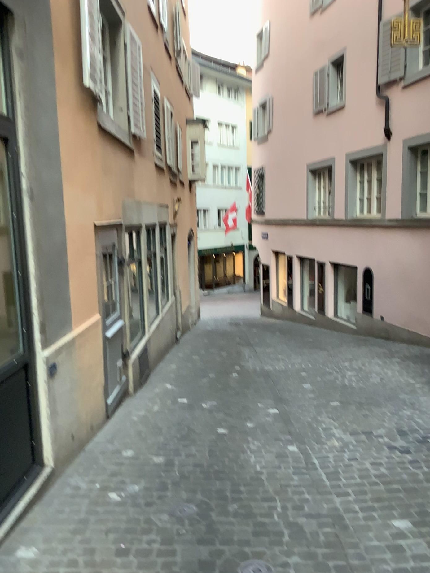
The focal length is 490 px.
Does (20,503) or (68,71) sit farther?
(68,71)

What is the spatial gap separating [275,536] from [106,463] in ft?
5.21

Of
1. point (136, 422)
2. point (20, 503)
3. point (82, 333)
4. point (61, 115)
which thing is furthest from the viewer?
point (136, 422)

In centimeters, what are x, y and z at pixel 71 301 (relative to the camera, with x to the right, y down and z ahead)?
(-117, 12, 402)

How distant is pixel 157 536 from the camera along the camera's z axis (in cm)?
284

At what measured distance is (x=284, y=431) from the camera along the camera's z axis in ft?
15.2

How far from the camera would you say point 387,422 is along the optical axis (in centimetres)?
478

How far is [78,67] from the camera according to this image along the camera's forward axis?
4301 mm

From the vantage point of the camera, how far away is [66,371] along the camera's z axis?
392 cm

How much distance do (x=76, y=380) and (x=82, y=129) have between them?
7.21 ft

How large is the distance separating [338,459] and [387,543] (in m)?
1.21

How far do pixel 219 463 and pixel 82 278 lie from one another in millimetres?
1946

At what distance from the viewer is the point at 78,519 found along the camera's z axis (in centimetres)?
302

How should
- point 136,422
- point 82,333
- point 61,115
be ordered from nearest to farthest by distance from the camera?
point 61,115 → point 82,333 → point 136,422

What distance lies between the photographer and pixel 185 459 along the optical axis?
399cm

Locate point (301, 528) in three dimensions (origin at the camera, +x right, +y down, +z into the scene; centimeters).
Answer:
(51, 144, 293)

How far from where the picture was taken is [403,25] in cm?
451

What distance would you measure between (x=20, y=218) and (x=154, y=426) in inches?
97.3

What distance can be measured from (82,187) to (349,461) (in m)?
3.21

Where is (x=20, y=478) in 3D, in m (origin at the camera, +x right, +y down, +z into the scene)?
(-1.23, 1.21, 3.10)

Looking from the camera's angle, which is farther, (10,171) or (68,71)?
(68,71)

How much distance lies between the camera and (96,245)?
16.0ft
